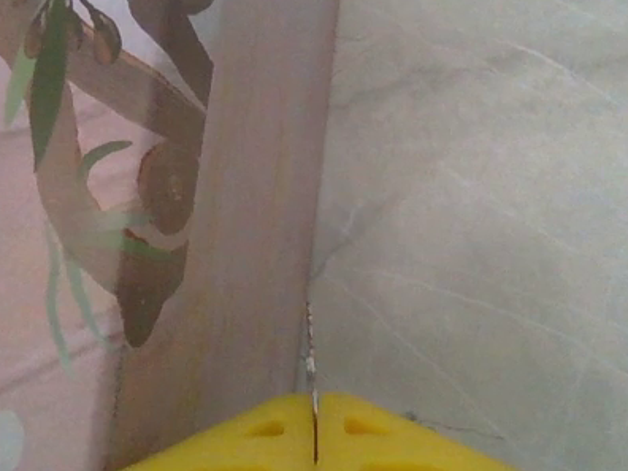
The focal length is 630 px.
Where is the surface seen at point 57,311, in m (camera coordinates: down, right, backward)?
(0.009, -0.030, -0.074)

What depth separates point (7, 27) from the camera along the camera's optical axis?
0.252 feet

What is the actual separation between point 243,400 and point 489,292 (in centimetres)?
6.5

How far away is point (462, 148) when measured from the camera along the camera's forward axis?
0.488 feet

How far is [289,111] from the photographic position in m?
0.127

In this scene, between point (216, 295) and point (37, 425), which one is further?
point (216, 295)

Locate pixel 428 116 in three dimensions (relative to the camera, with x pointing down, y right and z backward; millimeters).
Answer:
(-29, 28, -151)

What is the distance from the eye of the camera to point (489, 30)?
0.489 feet

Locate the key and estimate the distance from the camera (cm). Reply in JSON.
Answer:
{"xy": [311, 367], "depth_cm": 15.1}

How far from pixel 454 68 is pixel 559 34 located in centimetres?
2.5

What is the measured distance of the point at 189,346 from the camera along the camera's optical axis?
0.089m

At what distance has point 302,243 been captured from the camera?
146mm

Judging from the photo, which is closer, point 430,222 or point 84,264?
point 84,264

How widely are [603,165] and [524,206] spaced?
20mm

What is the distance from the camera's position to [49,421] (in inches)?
2.90

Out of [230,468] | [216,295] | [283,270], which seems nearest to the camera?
[230,468]

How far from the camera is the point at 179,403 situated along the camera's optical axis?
3.42 inches

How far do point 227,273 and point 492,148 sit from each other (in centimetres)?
7.7
